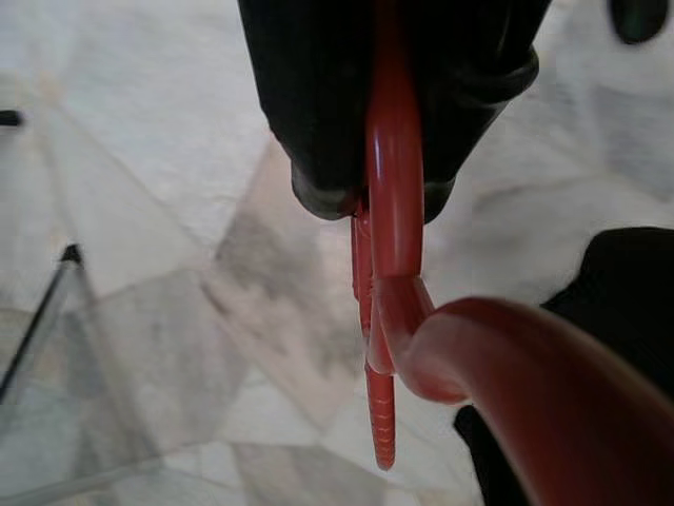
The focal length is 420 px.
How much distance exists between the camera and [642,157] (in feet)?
1.872

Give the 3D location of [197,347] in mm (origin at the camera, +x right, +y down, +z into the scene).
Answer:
(-253, 156, 749)

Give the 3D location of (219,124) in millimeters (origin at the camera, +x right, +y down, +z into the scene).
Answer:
(-177, -201, 620)

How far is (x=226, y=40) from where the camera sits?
0.592 metres

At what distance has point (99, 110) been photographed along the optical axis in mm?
644

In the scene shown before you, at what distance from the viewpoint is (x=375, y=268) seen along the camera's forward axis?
67 mm

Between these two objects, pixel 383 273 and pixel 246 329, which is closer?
pixel 383 273

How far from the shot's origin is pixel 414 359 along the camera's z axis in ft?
0.212

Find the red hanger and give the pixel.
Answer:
[395, 158]

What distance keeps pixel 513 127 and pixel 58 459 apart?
3.412 ft

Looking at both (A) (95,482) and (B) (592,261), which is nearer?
(B) (592,261)

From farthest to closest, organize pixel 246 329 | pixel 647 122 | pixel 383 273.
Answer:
pixel 246 329, pixel 647 122, pixel 383 273

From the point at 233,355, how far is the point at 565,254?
1.848 ft

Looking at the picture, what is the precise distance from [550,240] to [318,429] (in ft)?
1.680

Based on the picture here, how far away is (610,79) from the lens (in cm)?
55.2

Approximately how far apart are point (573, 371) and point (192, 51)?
2.244ft

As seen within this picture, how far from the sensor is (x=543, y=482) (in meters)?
0.038

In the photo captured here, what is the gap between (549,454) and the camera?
3.7cm
